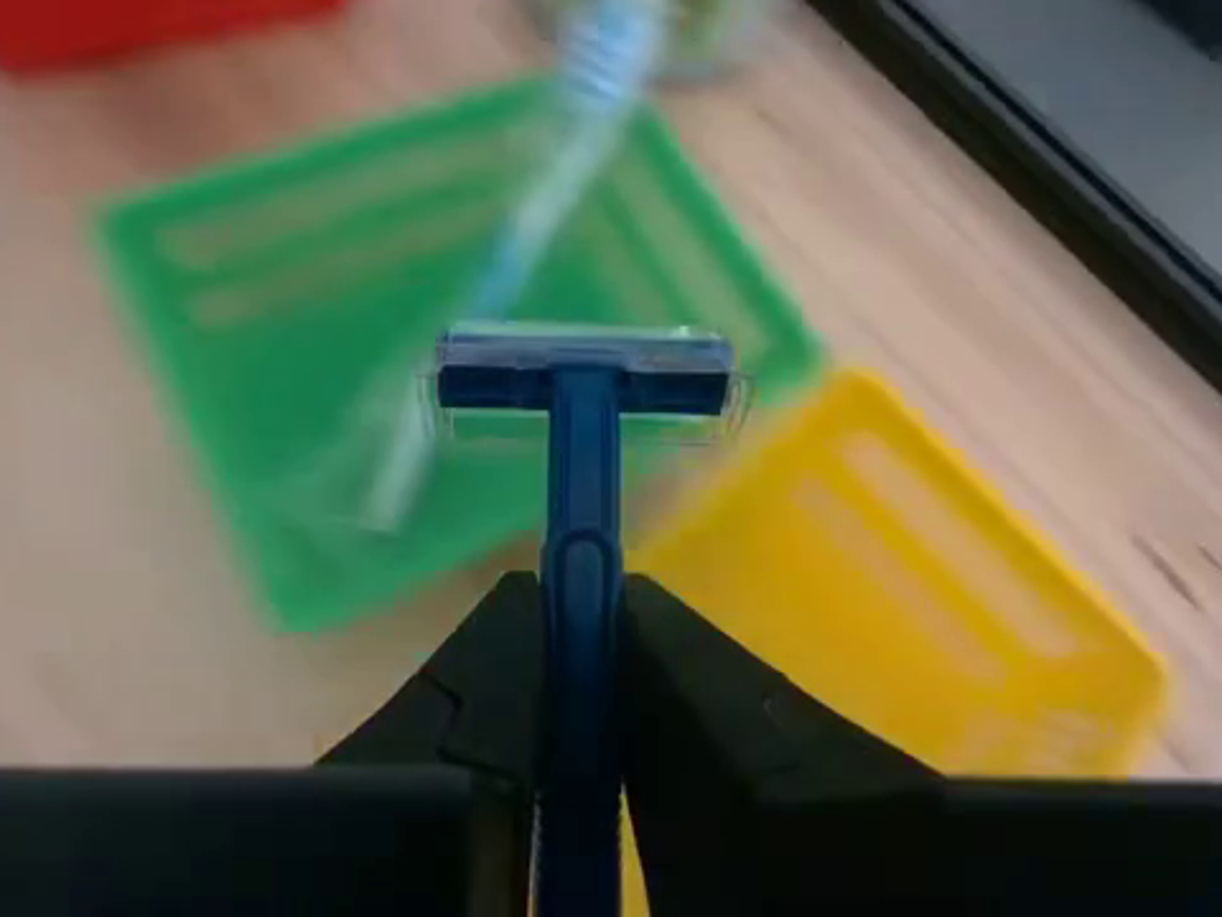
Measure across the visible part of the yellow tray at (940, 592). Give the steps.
True size ≈ 11.9 cm
Edge pixels: (730, 455), (1145, 750)
Apparent size = √((1145 − 730)² + (750 − 455)²) = 509 px
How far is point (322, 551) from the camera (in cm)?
22.3
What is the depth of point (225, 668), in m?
0.214
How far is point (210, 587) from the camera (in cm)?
22.1
